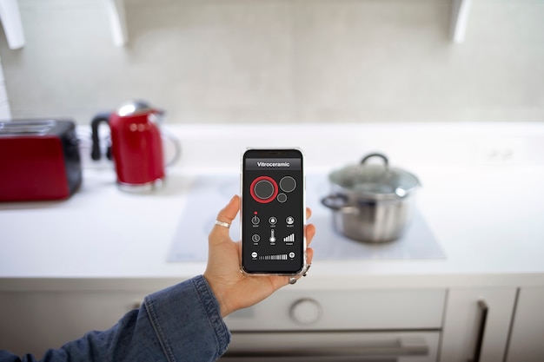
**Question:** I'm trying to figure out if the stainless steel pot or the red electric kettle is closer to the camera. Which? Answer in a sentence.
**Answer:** I'd say the stainless steel pot.

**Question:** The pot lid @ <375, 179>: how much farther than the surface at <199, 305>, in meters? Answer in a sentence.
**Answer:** It's 0.46 m deeper.

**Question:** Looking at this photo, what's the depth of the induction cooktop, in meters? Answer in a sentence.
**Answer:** Its depth is about 1.94 m.

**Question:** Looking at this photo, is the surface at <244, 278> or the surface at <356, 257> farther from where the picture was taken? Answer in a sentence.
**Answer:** The surface at <356, 257> sits farther back.

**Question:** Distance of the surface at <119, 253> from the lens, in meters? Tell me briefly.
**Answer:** Approximately 1.80 m.

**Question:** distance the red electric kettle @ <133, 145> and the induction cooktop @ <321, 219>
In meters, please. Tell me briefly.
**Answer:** 0.53 m or so.

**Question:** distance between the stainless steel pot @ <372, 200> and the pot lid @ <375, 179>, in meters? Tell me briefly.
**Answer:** Close to 0.14 m.

